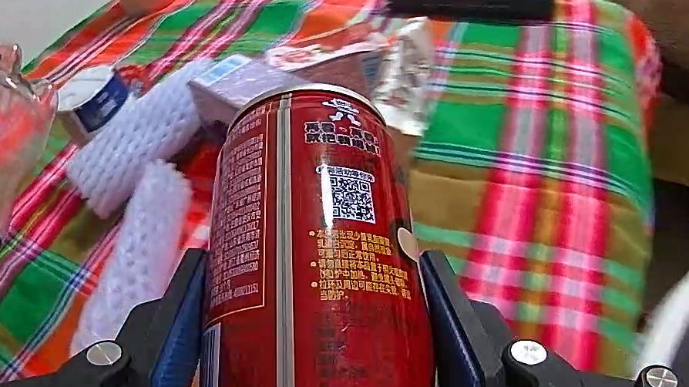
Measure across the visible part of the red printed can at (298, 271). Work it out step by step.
Real size ≈ 4.4 cm
Edge pixels: (208, 278), (416, 263)
Apparent size = sqrt((416 - 208)^2 + (278 - 263)^2) = 209 px
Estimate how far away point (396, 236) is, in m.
0.098
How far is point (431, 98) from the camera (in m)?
0.286
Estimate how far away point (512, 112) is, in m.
0.262
